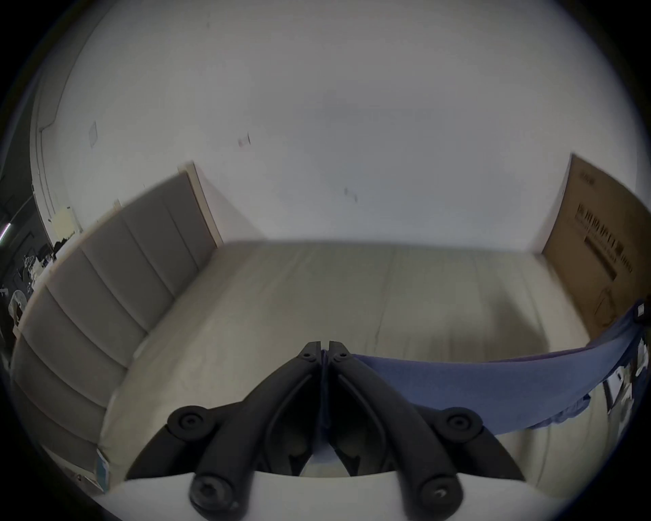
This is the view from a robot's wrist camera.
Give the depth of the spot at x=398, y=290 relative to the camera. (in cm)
46.0
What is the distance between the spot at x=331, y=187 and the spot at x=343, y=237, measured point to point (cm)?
18.3
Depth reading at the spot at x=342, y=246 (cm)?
63.5
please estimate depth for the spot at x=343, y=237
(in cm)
67.8
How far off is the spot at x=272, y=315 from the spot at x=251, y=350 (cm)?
10.0
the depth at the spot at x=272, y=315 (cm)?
43.8
